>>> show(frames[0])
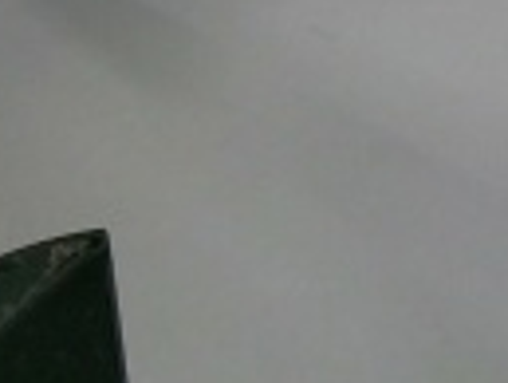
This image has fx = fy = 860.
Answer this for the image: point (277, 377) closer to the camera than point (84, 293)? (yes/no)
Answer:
No
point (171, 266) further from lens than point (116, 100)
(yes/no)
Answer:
No
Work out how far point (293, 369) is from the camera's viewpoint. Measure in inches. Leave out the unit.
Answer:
7.4
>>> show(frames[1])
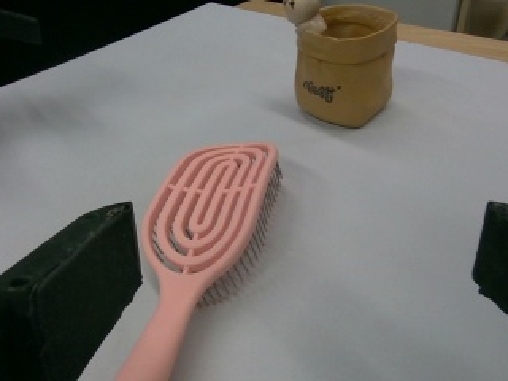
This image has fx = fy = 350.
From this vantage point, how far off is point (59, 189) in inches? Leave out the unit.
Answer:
12.0
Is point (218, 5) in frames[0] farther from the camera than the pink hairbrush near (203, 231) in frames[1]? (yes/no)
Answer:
Yes
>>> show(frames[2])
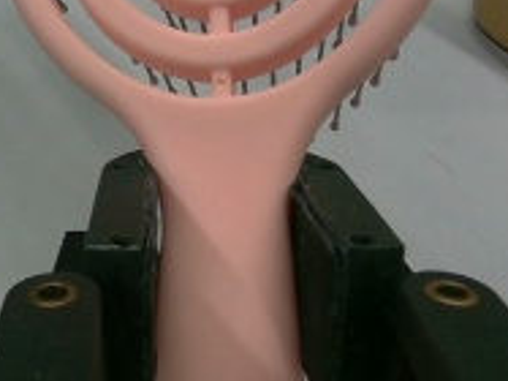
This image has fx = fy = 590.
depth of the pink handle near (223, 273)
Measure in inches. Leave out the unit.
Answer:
3.6
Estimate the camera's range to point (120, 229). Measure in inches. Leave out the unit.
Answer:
3.1
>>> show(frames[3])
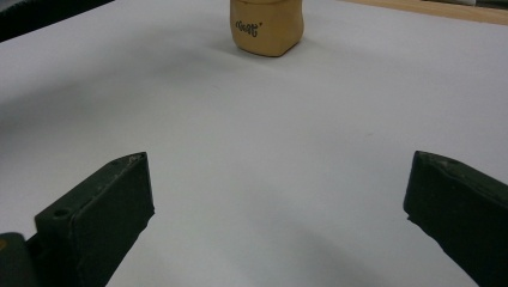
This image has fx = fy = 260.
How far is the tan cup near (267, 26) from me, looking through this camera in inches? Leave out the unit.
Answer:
10.5
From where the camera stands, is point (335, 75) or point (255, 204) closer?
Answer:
point (255, 204)
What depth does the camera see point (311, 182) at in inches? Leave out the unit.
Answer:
6.8
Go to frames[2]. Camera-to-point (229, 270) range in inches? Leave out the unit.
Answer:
3.6
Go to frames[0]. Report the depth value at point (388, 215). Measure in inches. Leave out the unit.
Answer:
8.3
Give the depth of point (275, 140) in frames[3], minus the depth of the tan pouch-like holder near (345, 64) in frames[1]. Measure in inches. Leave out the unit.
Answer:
-1.9
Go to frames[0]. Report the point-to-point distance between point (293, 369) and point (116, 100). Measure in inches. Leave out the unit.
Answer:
4.9
